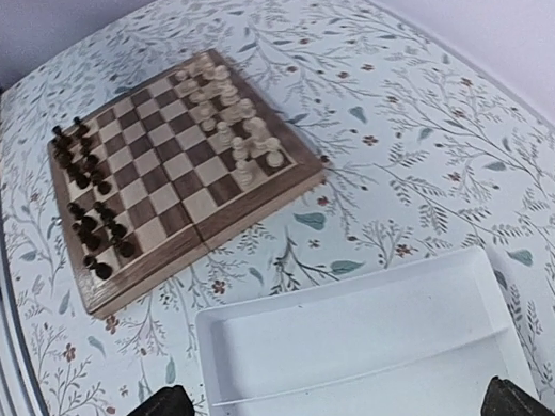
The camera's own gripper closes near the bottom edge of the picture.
Please estimate how far the white tray seen at x=355, y=379 lies ahead of the gripper tips along its pointing axis.
145 mm
Please estimate how far the chequered wooden board seen at x=177, y=195 lies ahead of the gripper tips along its pointing axis.
271 mm
If you want to line up with the white tray seen at x=355, y=379, is it a left or a right move?
right
Left of the end effector or right of it, where's the chequered wooden board seen at x=177, y=195?
left
